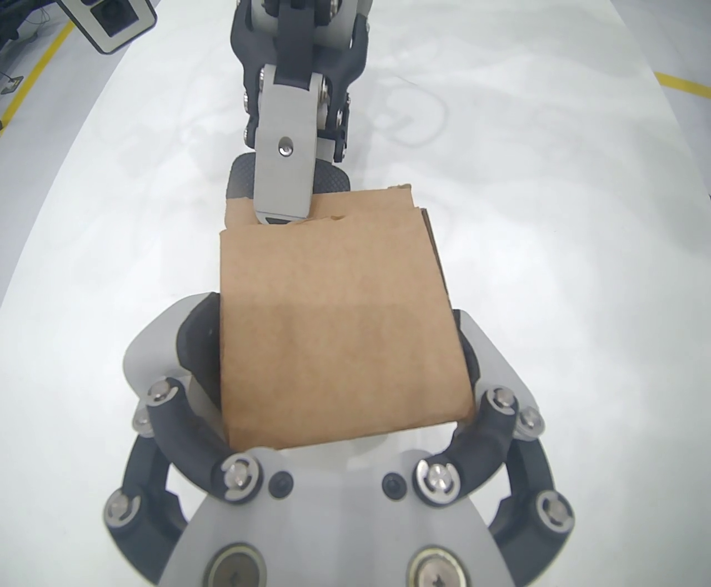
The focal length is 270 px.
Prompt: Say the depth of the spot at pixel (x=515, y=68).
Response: 245 mm

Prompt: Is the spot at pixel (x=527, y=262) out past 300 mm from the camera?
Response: no

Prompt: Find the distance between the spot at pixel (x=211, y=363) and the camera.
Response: 88 mm

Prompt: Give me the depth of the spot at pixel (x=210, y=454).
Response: 61 mm

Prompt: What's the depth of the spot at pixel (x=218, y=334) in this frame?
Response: 95 mm

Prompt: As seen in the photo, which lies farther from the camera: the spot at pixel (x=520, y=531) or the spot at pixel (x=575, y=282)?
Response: the spot at pixel (x=575, y=282)

